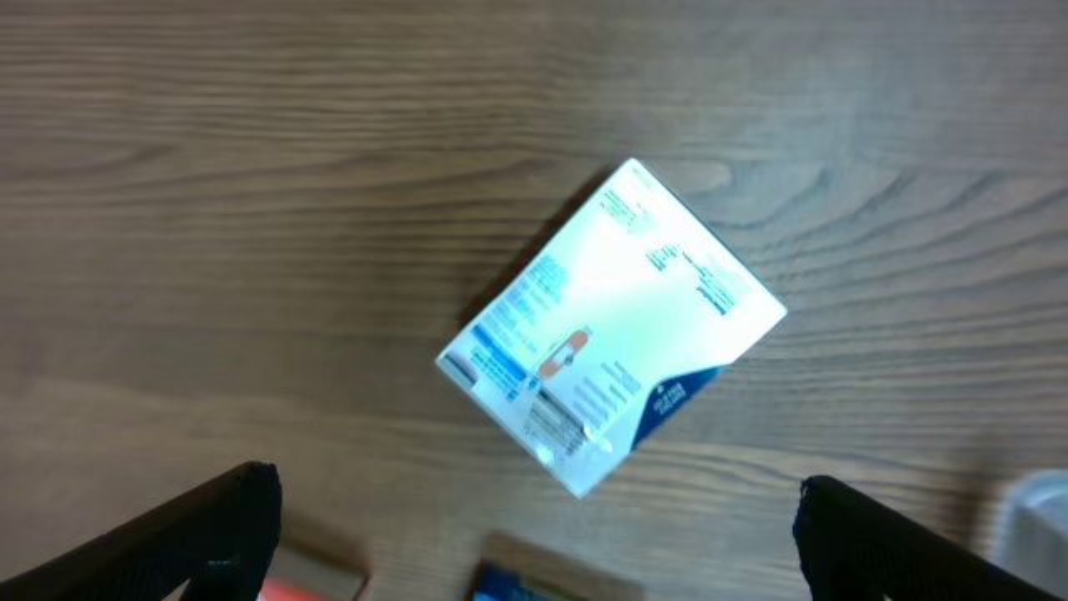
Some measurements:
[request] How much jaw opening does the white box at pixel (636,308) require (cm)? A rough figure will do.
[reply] 11 centimeters
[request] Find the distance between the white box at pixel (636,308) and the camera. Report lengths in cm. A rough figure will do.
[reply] 20 centimeters
